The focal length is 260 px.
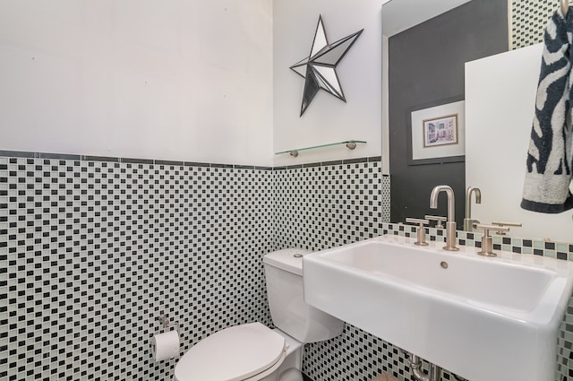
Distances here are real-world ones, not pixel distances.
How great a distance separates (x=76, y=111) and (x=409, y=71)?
1.48 m

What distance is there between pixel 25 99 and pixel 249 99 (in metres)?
1.06

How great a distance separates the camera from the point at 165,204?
1344 millimetres

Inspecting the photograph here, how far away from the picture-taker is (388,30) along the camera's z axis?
3.98 feet

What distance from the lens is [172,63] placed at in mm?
1386

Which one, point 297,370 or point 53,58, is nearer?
point 53,58

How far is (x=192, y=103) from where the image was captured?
145 centimetres

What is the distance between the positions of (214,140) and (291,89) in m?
0.60

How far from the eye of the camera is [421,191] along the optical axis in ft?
3.74

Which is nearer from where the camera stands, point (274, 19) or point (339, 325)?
point (339, 325)

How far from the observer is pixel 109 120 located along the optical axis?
1220mm

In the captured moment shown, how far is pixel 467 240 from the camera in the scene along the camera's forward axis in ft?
3.26

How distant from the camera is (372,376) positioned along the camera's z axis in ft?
4.04

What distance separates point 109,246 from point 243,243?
0.69 meters

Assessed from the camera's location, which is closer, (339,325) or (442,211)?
(442,211)

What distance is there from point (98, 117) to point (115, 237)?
0.55 m

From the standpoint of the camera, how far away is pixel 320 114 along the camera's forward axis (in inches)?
59.8

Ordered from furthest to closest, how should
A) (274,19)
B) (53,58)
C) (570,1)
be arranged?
1. (274,19)
2. (53,58)
3. (570,1)

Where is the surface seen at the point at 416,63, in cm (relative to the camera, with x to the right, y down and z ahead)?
(58, -56, 115)

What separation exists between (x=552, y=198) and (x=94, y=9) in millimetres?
1765

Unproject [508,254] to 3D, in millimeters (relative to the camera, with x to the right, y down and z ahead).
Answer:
(757, 217, 892)

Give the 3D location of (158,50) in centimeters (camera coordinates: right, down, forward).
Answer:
(-66, -72, 135)

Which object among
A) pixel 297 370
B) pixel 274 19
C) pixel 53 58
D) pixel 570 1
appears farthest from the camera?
pixel 274 19
